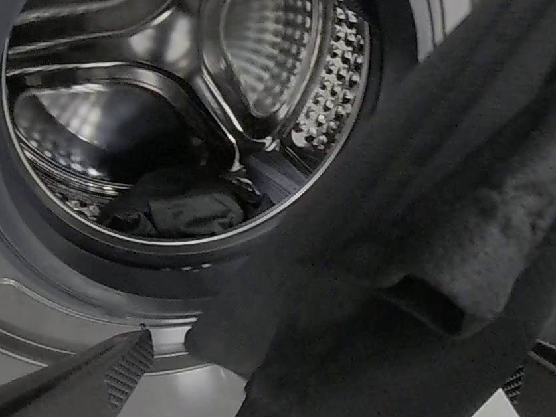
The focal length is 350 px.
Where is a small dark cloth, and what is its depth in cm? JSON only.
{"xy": [173, 201], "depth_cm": 33.3}
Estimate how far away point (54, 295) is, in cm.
18.2
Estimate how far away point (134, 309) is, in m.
0.223
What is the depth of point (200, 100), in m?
0.483
